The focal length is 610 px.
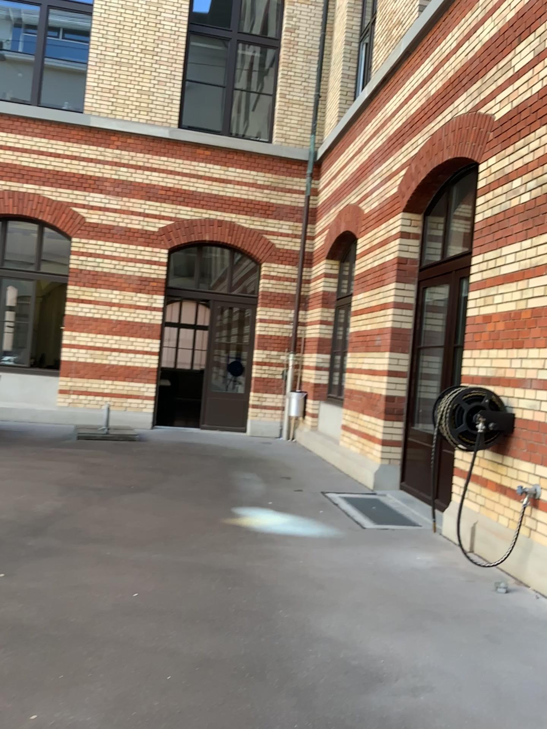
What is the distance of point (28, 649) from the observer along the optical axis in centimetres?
272

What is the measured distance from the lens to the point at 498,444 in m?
4.53

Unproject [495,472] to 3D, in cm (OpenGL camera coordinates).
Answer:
(164, -82, -453)

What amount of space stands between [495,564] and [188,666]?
2478 millimetres

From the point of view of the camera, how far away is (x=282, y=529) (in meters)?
4.87

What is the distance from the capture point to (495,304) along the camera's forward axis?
183 inches

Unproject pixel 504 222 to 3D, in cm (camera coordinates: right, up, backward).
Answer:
(174, 106, -463)

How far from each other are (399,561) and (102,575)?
199 centimetres

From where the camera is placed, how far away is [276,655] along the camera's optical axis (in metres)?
2.81

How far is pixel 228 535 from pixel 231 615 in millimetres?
1423

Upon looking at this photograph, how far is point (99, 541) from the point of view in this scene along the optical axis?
167 inches

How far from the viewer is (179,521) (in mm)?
4863

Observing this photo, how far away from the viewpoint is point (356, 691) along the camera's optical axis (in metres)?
2.55

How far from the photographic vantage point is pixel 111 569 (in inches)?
147

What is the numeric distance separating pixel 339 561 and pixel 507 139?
3.42 metres

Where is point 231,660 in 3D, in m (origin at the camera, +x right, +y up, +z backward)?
(-0.20, -1.33, -2.73)

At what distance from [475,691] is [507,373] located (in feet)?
8.14
